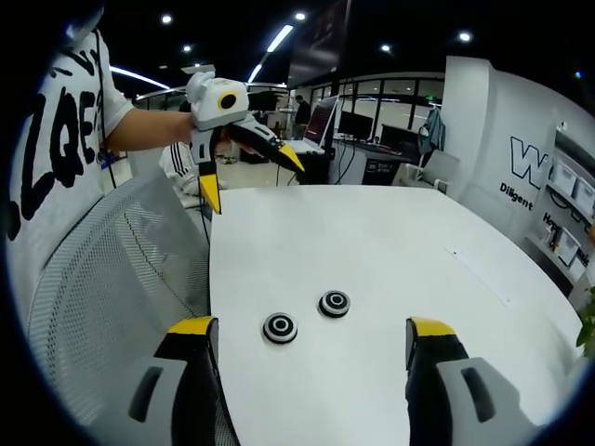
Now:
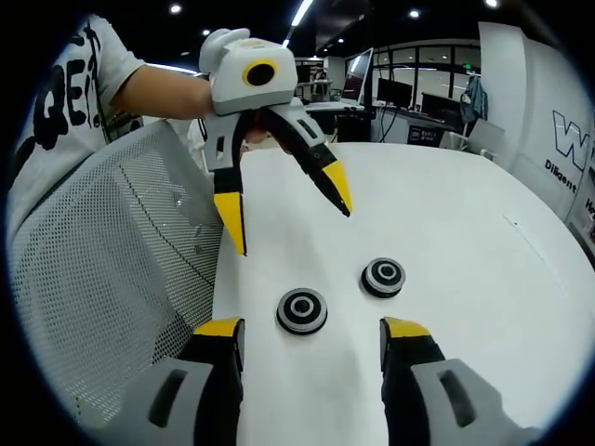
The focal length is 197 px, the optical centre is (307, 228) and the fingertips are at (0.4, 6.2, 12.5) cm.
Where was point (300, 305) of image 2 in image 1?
[279, 323]
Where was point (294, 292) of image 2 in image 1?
[274, 315]
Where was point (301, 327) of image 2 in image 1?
[281, 338]
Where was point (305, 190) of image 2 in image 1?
[270, 227]
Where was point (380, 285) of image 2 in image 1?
[332, 309]
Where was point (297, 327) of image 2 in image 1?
[277, 338]
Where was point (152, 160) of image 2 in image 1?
[150, 205]
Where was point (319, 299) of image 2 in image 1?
[291, 319]
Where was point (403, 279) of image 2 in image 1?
[349, 304]
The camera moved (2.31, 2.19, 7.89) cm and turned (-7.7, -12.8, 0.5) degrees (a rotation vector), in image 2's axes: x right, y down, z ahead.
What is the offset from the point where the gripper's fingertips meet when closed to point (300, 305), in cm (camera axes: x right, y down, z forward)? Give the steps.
Match in image 1: (279, 323)
Lens distortion: too large to triangulate
Depth by eye: about 15.5 cm
Right of the camera: about -0.5 cm
Down from the camera: about 6.3 cm
From the fingertips = (right, down, depth) - fingertips = (-0.5, 6.3, 15.5) - (0.4, 6.2, 12.5) = (-0.9, 0.1, 3.0) cm
If I closed now, would that point be between the fingertips? no
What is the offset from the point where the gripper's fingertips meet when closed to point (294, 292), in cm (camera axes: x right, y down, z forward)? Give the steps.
Match in image 1: (274, 315)
Lens distortion: too large to triangulate
Depth by eye: about 16.7 cm
Right of the camera: about -1.1 cm
Down from the camera: about 5.6 cm
From the fingertips = (right, down, depth) - fingertips = (-1.1, 5.6, 16.7) - (0.4, 6.2, 12.5) = (-1.5, -0.6, 4.2) cm
If I closed now, would that point be between the fingertips? no
